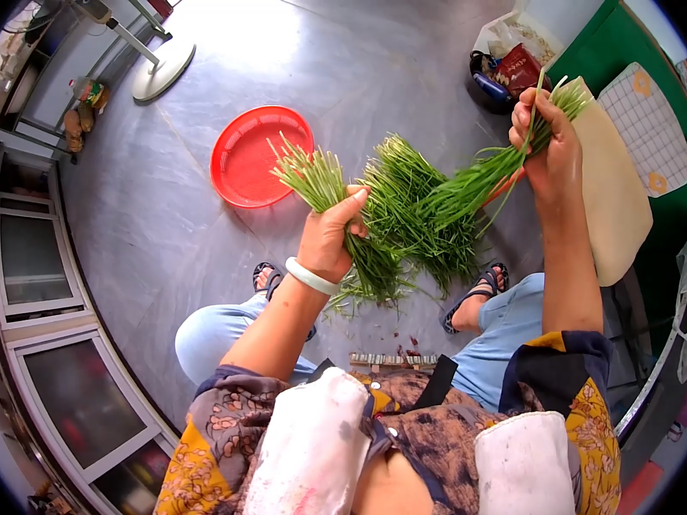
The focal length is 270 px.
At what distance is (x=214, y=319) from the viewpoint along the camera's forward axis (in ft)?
1.127

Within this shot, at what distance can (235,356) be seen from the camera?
0.288 m

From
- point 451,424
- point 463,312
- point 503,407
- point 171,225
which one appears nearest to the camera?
point 451,424

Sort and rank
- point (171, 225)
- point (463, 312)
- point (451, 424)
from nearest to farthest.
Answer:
point (451, 424)
point (463, 312)
point (171, 225)

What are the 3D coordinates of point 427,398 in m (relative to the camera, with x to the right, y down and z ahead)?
(0.103, 0.172, 0.276)

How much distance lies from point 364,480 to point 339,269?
24.3cm

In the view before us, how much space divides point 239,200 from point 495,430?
826mm

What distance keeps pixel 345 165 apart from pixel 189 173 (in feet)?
1.892

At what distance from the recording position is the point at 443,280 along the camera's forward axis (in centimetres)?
72.5

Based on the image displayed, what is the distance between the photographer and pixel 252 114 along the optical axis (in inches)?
29.66

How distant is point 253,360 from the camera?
11.12 inches

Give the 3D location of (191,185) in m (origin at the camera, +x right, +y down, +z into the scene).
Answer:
(-0.545, -0.256, 0.809)

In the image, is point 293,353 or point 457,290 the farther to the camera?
point 457,290

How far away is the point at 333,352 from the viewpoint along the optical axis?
2.472 ft

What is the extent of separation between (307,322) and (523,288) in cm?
34.2

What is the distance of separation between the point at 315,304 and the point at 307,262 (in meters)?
0.056

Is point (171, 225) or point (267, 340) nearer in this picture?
point (267, 340)

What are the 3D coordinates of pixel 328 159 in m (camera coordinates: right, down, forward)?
(-0.018, -0.126, 0.324)

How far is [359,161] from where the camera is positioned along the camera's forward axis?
74.9cm

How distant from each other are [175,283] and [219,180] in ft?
1.356

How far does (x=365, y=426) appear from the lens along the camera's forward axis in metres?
0.222

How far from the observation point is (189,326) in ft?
1.058

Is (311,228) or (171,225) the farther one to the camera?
(171,225)
